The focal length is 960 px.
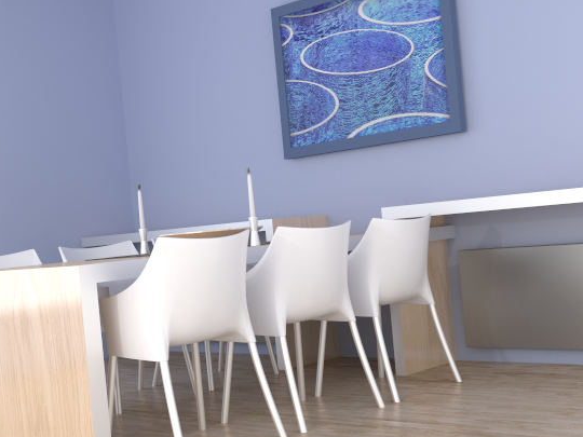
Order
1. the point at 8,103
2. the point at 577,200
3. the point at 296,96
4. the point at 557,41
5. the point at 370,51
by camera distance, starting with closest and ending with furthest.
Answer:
the point at 577,200 → the point at 557,41 → the point at 370,51 → the point at 296,96 → the point at 8,103

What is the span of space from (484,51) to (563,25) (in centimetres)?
44

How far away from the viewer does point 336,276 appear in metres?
3.91

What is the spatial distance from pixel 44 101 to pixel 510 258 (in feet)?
11.0

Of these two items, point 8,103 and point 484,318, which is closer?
point 484,318

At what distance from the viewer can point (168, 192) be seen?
6596 millimetres

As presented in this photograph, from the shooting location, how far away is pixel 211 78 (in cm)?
624

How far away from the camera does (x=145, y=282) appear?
3325mm

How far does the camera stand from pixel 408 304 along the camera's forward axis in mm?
4781

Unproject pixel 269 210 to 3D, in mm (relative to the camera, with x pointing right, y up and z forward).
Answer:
(-137, 46, 5947)

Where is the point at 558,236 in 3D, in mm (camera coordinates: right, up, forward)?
(1295, -89, 4618)

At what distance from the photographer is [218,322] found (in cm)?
346

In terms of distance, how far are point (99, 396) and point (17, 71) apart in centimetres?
352

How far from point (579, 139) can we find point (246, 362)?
2393 millimetres

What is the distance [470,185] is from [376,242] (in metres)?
1.01

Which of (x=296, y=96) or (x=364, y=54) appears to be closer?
(x=364, y=54)

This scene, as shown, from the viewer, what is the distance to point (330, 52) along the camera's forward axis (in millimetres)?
5450

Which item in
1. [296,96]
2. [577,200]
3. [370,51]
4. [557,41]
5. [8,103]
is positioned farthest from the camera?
[8,103]

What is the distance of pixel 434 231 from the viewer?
4.89 m

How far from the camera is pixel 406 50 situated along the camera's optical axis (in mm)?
5089

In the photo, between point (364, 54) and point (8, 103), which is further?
point (8, 103)

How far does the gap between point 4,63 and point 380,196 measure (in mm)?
2650

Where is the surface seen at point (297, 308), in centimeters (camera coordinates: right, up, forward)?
(2, -36, 379)
